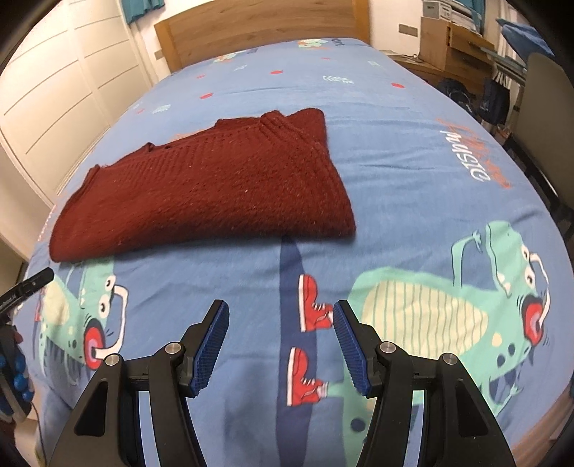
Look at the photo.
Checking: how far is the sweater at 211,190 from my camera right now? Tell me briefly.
Approximately 21.5 cm.
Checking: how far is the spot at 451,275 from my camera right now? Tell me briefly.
Approximately 16.9 cm.
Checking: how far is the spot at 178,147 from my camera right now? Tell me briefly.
Approximately 29.5 cm.
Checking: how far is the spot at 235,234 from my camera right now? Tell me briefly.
Approximately 20.6 cm.
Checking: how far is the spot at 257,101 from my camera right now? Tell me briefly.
Approximately 42.8 cm.
